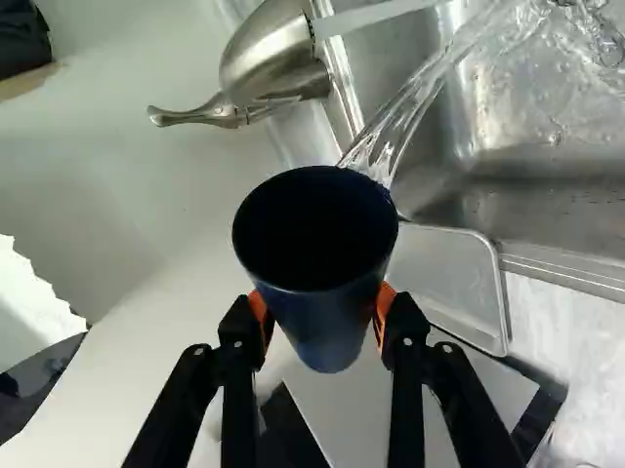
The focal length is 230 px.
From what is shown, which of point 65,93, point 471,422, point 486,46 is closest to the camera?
point 471,422

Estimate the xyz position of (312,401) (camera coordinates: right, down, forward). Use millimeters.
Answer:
(-17, 290, 427)

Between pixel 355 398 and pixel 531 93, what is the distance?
56.7 centimetres

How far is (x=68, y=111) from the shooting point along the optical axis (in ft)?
1.034

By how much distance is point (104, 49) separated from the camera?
32.0cm

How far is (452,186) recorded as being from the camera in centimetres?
42.3

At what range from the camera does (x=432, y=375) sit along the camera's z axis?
0.113 meters

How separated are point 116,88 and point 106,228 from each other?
0.694ft

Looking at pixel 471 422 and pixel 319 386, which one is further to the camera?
pixel 319 386

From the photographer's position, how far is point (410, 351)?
0.119 metres

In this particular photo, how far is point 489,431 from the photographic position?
0.084 metres

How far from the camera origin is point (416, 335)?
0.411 ft

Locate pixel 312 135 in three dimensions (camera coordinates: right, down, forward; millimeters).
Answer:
(-19, -218, 469)

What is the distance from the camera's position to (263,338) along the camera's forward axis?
13.9cm

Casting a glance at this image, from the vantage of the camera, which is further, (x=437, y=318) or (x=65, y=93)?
(x=437, y=318)

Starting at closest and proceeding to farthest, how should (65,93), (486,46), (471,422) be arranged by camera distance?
(471,422) → (65,93) → (486,46)

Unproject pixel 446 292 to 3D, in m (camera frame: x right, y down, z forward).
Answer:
(0.229, 0.091, 0.426)

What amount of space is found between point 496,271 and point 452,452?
0.245 m

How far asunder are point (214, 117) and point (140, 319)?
367 mm

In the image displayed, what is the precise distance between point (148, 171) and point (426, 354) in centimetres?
45.6

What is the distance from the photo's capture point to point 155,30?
34.3cm

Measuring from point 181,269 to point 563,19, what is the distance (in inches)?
27.04
